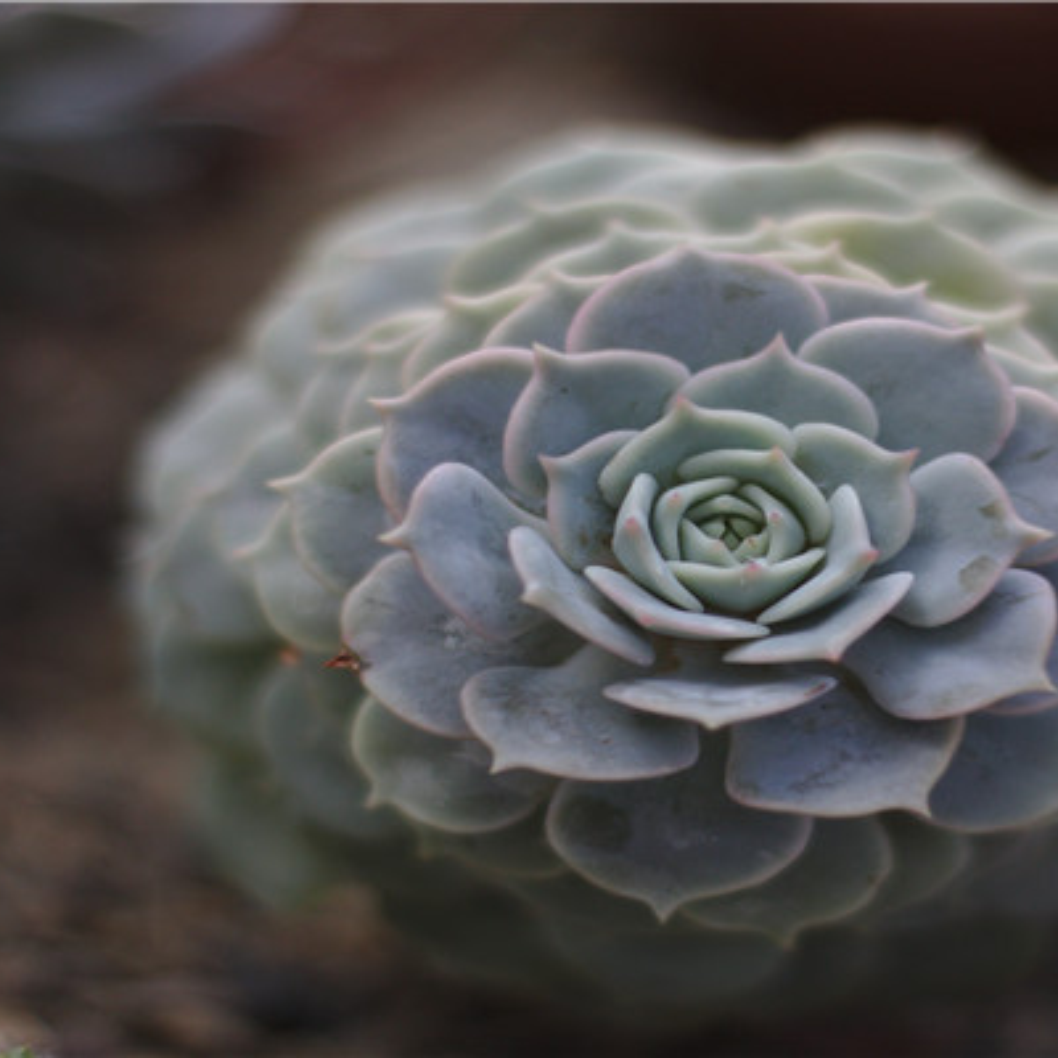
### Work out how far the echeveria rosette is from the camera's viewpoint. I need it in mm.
The distance between the lens and the echeveria rosette is 243 millimeters.

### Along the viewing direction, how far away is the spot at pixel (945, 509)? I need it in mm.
The camera depth at the spot at pixel (945, 509) is 251 millimeters.

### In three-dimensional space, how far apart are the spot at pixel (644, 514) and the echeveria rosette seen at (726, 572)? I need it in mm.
The direct distance between the spot at pixel (644, 514) and the echeveria rosette seen at (726, 572) works out to 10 millimeters.

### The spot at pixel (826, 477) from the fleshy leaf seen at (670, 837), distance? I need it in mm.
As the crow flies, the spot at pixel (826, 477) to the fleshy leaf seen at (670, 837) is 39 millimeters.

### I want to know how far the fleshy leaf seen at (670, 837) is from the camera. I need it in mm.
The fleshy leaf seen at (670, 837) sits 252 millimeters from the camera.

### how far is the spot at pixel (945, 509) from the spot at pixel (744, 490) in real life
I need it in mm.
The spot at pixel (744, 490) and the spot at pixel (945, 509) are 20 millimeters apart.

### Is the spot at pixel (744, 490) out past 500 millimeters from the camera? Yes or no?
No.

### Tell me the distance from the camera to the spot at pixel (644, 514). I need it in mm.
The spot at pixel (644, 514) appears at a camera distance of 246 millimeters.

